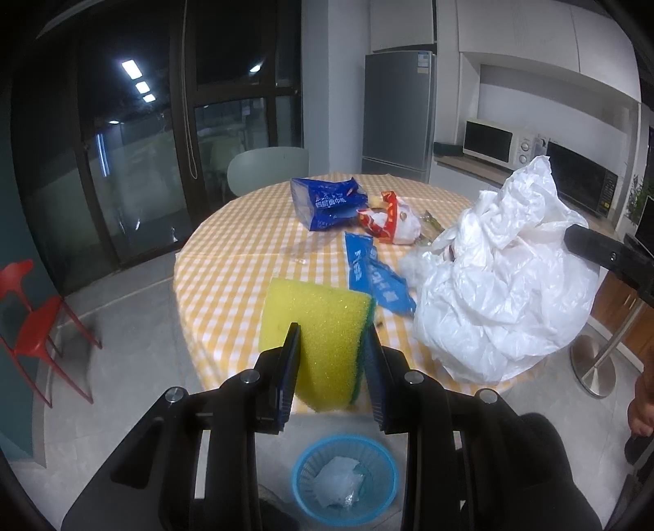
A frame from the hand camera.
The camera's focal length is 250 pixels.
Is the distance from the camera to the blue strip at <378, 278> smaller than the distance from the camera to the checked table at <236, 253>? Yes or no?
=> Yes.
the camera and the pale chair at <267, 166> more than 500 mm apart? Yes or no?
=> Yes.
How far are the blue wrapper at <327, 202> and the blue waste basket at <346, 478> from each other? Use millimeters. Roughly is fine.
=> 822 mm.
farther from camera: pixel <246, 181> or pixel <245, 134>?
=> Pixel <245, 134>.
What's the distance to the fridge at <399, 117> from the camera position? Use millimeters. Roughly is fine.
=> 1266 mm.
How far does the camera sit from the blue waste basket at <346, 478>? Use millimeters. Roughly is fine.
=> 610 mm.
